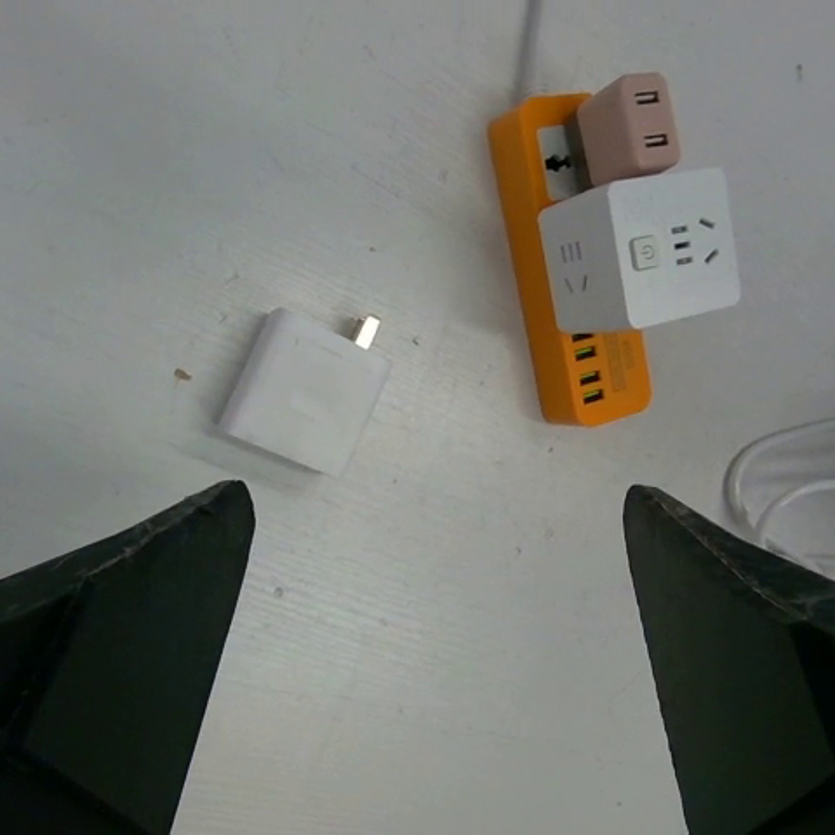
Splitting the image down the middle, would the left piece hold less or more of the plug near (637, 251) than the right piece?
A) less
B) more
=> A) less
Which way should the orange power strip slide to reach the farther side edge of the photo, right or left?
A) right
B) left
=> B) left
